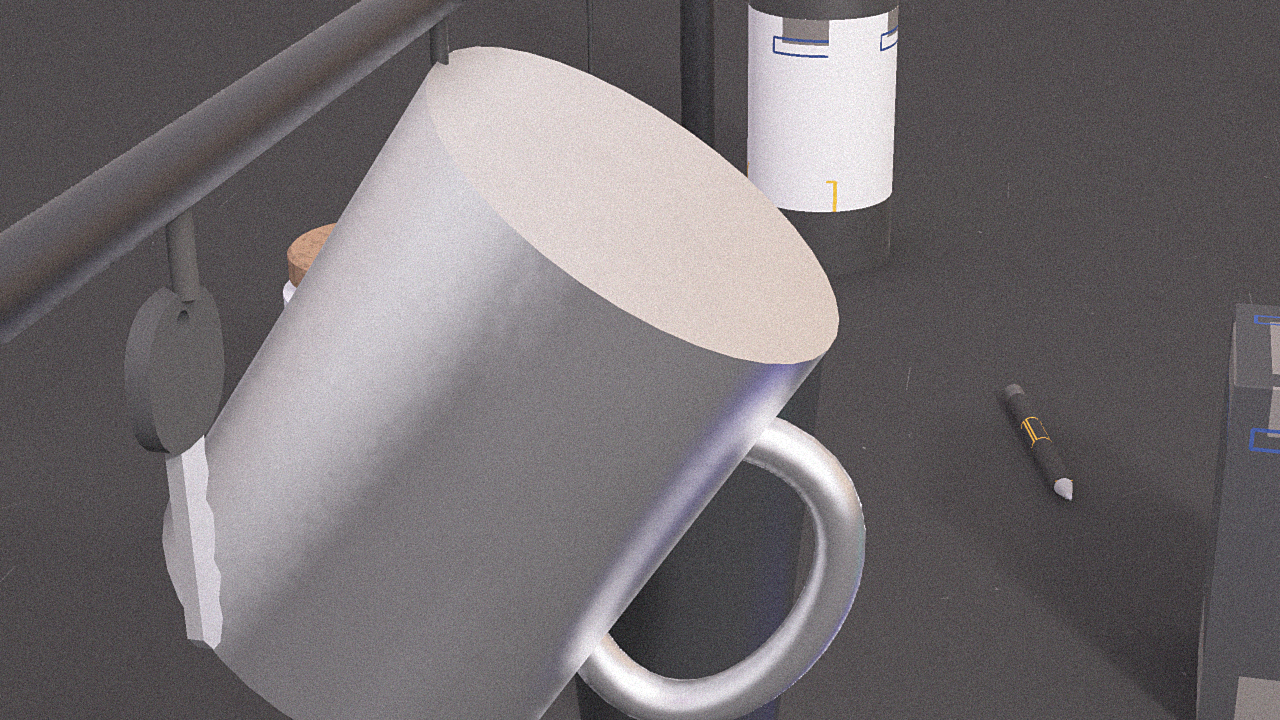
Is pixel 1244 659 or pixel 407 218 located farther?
pixel 1244 659

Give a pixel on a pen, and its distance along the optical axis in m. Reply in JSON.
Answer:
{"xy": [1039, 441], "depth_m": 0.973}

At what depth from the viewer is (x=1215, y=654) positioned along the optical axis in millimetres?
742

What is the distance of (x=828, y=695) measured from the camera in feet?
2.58

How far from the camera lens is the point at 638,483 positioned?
356mm

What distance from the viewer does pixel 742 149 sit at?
4.761 ft

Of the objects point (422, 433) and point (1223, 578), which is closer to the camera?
point (422, 433)

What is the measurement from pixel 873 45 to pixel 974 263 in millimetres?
153

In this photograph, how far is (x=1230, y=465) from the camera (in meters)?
0.71

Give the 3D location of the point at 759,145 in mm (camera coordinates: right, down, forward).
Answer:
(71, -128, 1204)

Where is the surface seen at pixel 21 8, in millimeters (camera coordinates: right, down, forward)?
(-580, -330, 1898)

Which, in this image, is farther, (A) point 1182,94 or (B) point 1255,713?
(A) point 1182,94

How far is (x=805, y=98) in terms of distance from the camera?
1.17 metres

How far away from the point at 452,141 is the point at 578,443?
0.06 m

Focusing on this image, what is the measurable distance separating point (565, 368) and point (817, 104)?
85.4cm

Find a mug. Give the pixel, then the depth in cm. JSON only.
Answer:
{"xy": [518, 414], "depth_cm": 34.4}

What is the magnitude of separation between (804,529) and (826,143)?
338mm

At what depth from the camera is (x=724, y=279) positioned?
0.36 metres

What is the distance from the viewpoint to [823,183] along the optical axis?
1191mm
